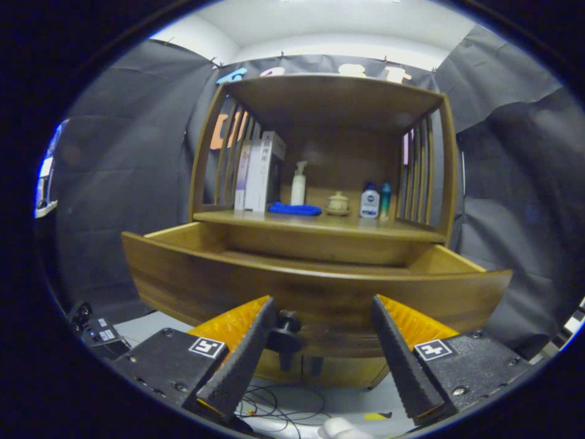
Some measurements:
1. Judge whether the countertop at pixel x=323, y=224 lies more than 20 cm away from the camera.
Yes.
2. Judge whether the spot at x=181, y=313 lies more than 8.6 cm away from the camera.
Yes.
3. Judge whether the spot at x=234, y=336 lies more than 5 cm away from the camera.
Yes.
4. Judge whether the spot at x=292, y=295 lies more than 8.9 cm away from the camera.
Yes.
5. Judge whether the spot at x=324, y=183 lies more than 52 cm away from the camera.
Yes.
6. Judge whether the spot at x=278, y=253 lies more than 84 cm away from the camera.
No.
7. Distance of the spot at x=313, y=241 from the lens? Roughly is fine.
48 cm.
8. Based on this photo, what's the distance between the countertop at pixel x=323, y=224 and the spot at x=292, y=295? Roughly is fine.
25 cm.
